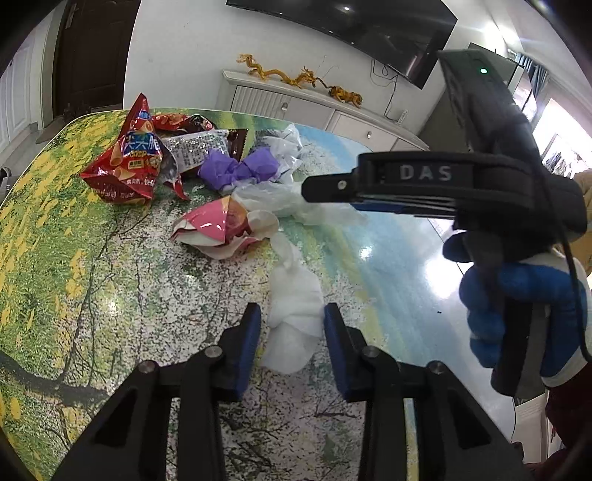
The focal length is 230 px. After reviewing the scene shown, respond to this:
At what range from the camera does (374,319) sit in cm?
15.8

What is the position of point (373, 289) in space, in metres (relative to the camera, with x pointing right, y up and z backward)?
(0.066, -0.032, -0.178)

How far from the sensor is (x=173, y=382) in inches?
2.49

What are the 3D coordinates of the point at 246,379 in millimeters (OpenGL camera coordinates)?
(-18, -50, -76)

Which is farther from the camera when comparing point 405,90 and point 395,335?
point 405,90

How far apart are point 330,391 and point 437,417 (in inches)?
3.15

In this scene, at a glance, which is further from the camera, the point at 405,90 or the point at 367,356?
the point at 405,90

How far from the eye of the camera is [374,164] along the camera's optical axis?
0.088 m

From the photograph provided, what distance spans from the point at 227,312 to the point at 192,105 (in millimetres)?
1426

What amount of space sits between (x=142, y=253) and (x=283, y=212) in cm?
11.4

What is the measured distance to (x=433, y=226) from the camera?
308 millimetres

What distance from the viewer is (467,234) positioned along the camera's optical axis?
0.319 ft

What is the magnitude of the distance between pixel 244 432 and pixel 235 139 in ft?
0.767

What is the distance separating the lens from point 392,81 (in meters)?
1.274

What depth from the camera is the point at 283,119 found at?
107.9 centimetres

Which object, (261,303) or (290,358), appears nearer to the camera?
(290,358)

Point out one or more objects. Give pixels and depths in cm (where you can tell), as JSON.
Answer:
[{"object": "white tissue", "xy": [293, 315], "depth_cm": 12.5}, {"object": "table", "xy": [74, 278]}]

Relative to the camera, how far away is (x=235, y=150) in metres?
0.198
